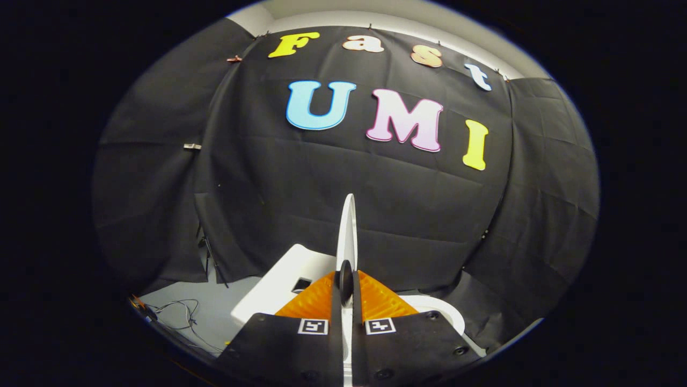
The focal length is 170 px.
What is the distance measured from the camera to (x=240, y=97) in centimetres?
70.6

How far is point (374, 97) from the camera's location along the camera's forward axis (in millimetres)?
720

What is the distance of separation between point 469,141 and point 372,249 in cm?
87.8

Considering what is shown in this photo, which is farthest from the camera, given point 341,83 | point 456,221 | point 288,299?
point 456,221

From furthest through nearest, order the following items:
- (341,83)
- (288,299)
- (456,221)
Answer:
(456,221) → (341,83) → (288,299)

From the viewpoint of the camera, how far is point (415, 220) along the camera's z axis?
843 mm

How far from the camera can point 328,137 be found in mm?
780

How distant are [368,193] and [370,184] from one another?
51 millimetres

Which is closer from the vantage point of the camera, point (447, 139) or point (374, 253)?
point (447, 139)

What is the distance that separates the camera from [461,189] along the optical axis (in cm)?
78.5

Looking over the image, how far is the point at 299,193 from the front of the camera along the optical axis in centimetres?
85.4

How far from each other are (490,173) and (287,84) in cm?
128.4

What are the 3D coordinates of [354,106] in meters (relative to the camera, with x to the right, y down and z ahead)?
(0.030, -0.502, 0.738)

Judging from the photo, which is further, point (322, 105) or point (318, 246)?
point (318, 246)

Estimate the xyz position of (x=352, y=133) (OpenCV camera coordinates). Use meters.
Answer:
(0.021, -0.338, 0.771)

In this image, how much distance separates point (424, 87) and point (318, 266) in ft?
3.508

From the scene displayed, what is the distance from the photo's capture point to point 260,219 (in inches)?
35.52

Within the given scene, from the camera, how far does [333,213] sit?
86.8 centimetres

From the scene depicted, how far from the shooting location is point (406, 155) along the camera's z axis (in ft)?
2.545

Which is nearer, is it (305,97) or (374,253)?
(305,97)

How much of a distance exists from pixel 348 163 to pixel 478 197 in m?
0.769

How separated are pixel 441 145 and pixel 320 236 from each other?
843 millimetres

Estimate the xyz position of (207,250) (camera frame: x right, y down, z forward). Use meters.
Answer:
(-0.981, 0.437, 0.831)
